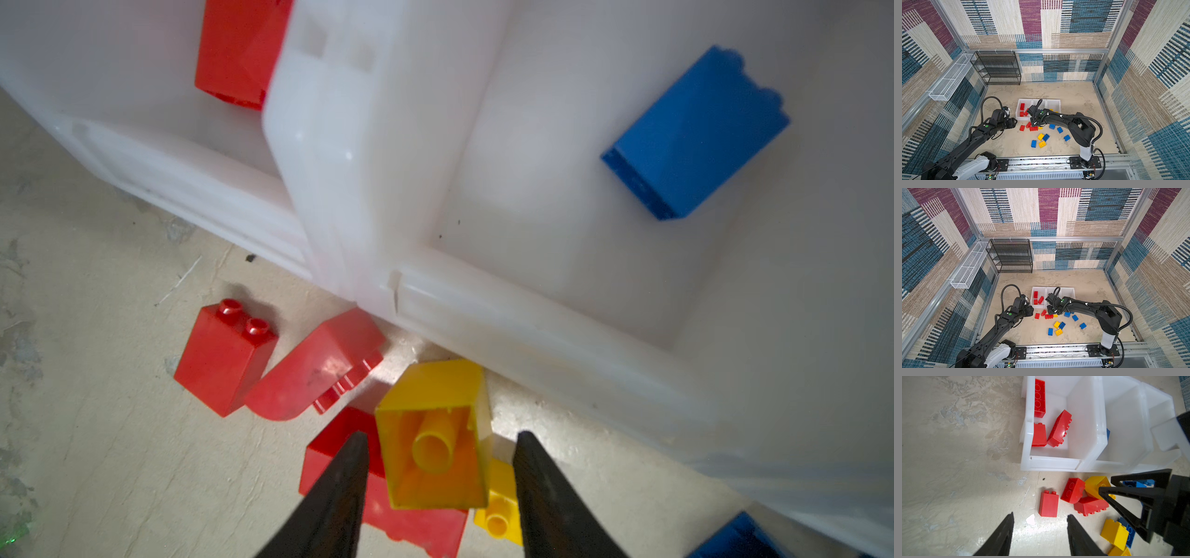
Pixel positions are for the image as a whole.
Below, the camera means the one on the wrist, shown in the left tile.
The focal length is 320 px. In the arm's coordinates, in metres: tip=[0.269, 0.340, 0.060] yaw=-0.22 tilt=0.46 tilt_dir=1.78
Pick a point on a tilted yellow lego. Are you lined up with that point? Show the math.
Tilted yellow lego: pixel (432, 402)
Going straight down, the gripper lands at: (444, 441)
Gap right in the image ~ -0.003 m
Gap up in the image ~ 0.011 m
Image right, in the arm's axes = (cos(yaw), sin(yaw)) = (cos(-0.22), sin(-0.22)) = (0.976, -0.218)
Image up, in the arm's axes = (-sin(yaw), cos(yaw)) = (0.218, 0.976)
Move = gap right * image right + gap up * image up = -0.003 * (0.976, -0.218) + 0.011 * (0.218, 0.976) = (-0.001, 0.011) m
Target = tip + move = (0.269, 0.340) + (-0.001, 0.011) = (0.268, 0.351) m
Distance to move = sqrt((-0.001)**2 + 0.011**2) = 0.011 m
Lined up (within 0.02 m)? 0.011 < 0.02, so yes
